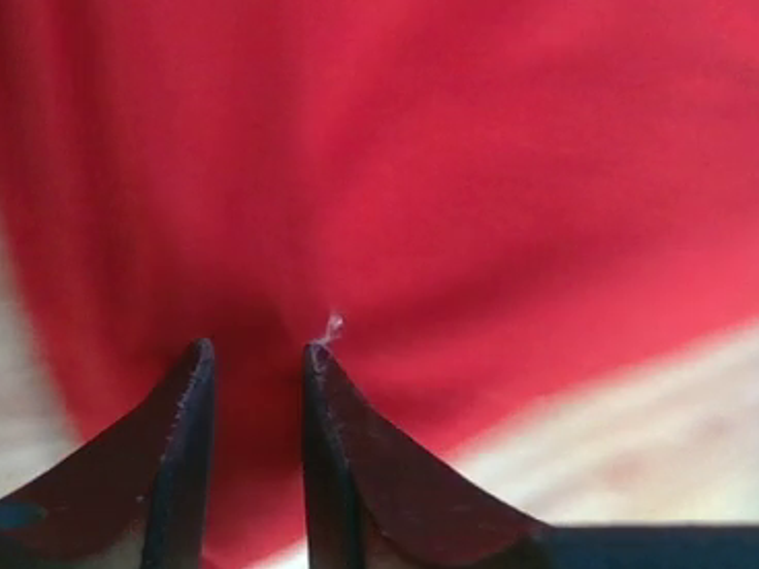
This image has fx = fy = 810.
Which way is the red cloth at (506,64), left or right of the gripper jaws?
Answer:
right
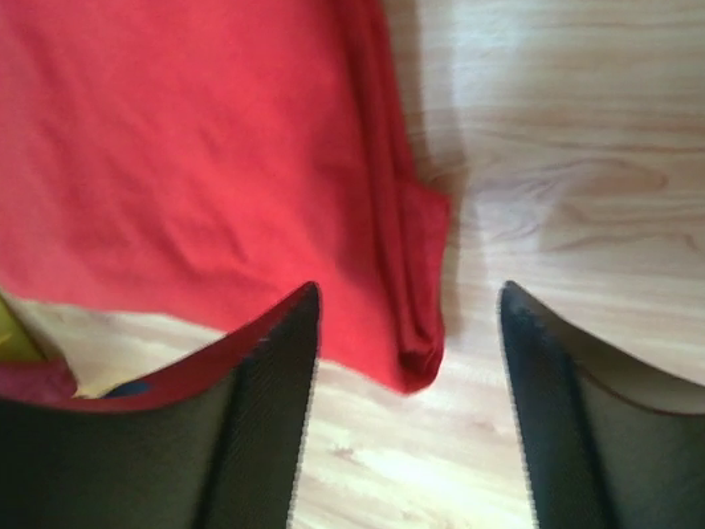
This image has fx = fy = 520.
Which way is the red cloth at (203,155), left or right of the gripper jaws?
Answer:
left
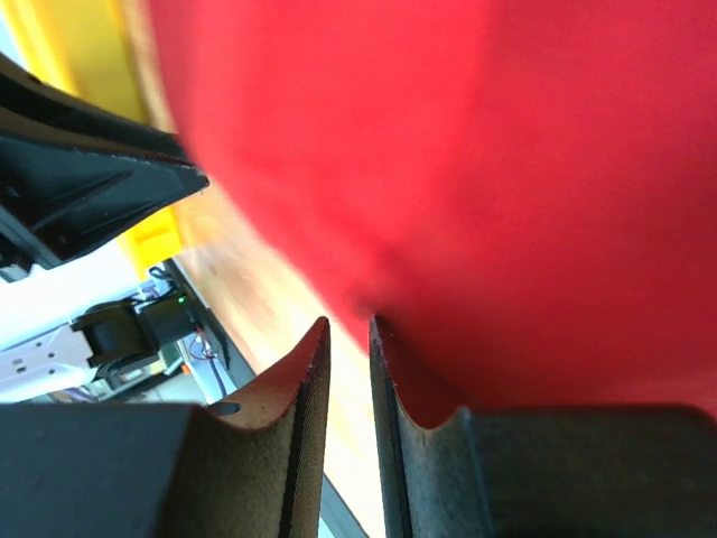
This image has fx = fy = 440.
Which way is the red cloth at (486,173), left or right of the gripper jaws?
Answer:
right
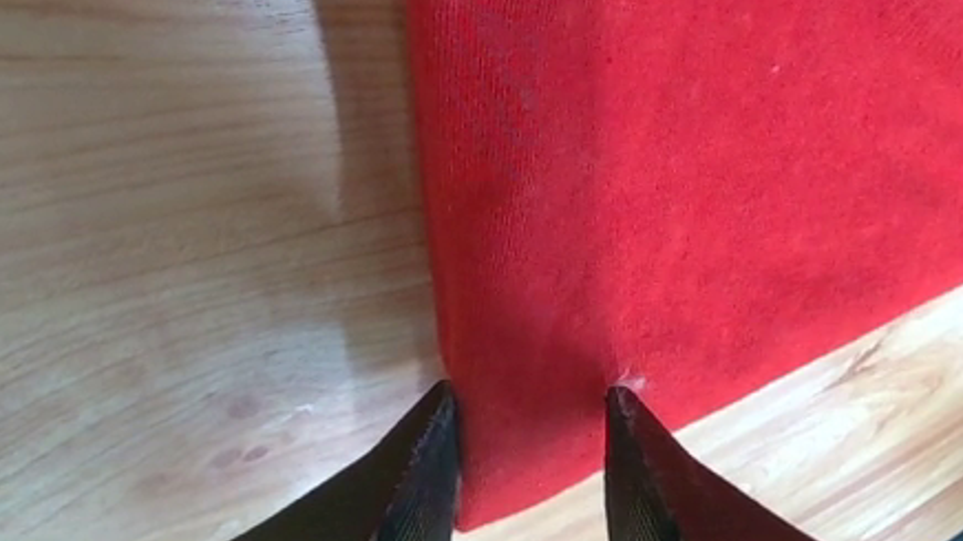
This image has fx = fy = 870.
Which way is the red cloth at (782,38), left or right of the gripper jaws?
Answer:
right
